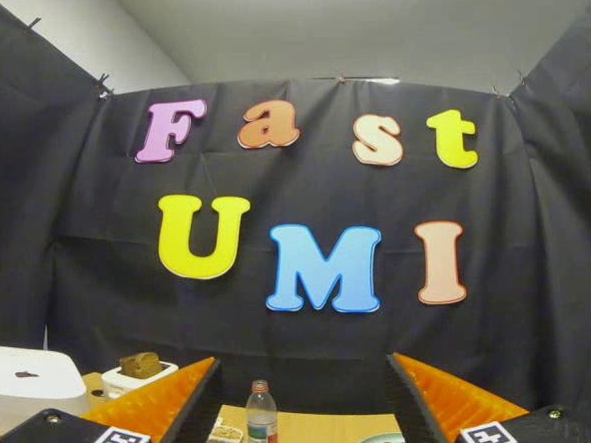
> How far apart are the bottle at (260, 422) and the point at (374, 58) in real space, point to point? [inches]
111.6
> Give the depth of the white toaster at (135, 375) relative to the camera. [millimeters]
572
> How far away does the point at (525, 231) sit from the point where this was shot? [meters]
0.901
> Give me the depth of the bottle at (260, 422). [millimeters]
491
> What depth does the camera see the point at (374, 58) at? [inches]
92.5
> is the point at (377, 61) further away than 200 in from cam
no
